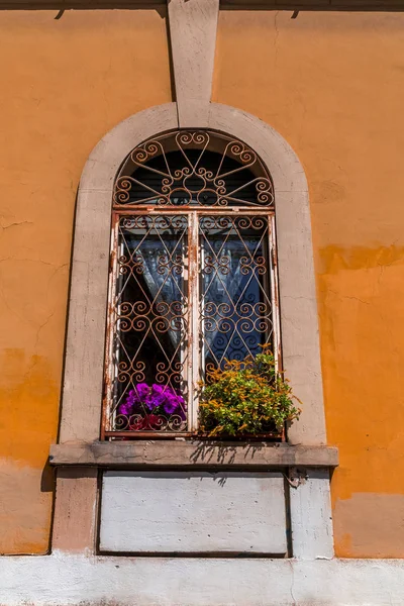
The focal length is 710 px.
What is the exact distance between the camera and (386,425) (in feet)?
16.5

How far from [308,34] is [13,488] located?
4.38m

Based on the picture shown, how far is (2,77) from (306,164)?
2661 millimetres

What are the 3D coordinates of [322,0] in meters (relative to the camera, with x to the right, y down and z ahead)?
(1.05, -2.64, 6.17)

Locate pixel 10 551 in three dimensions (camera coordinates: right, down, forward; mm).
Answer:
(-1284, 1670, 4742)

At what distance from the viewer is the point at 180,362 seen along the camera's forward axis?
528cm

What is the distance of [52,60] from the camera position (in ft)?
19.7

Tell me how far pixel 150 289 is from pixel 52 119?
166 cm

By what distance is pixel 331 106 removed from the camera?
5855mm

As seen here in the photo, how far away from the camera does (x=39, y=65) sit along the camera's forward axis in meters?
5.99

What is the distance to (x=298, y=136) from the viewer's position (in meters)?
5.76

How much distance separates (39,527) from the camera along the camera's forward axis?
4.78 m

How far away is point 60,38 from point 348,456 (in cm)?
417

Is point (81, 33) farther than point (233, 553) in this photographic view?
Yes

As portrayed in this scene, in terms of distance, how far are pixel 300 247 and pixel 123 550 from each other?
2533 mm

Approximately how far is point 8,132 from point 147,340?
2098 millimetres

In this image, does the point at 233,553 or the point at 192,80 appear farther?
the point at 192,80

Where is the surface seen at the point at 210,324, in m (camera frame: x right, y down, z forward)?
(0.07, 0.17, 5.38)

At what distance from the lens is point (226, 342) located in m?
5.36

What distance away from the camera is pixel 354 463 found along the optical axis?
492 cm

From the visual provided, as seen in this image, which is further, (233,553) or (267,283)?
(267,283)
